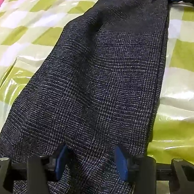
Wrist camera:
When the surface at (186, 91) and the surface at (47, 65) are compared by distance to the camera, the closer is the surface at (186, 91).
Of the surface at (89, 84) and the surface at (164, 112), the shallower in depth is the surface at (164, 112).
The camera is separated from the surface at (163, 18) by 8.3 inches.
